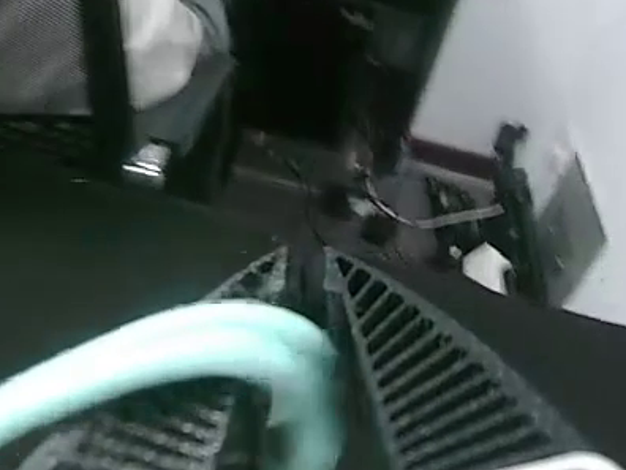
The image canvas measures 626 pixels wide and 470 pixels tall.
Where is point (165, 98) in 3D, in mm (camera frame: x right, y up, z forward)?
(-162, 150, 798)

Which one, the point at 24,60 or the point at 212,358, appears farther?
the point at 24,60

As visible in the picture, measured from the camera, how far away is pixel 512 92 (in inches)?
67.58

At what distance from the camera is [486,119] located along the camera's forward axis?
178.1 cm

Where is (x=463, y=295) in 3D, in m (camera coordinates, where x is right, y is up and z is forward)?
(0.104, -0.042, 0.487)

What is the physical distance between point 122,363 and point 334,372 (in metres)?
0.034

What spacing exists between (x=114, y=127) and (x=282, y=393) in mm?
567

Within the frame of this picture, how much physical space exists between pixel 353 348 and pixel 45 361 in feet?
1.050

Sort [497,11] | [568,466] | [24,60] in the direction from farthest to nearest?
[497,11] → [24,60] → [568,466]

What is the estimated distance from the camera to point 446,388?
9.9 cm

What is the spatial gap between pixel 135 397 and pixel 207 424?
0.011 meters

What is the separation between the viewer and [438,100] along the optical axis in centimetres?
177.6

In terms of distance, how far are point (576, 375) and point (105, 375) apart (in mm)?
411

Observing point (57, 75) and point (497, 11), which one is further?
point (497, 11)

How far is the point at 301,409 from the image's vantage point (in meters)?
0.114

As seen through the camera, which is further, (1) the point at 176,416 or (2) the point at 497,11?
(2) the point at 497,11

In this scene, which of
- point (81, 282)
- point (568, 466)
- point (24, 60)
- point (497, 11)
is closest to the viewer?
point (568, 466)

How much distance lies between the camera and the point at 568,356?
464 millimetres

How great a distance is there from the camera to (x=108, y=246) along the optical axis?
0.460 metres

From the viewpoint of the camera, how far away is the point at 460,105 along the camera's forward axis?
1.770 meters

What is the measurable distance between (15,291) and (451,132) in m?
1.528

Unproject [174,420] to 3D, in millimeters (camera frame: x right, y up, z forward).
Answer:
(-17, -24, 96)

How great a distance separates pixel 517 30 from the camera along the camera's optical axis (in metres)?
1.617
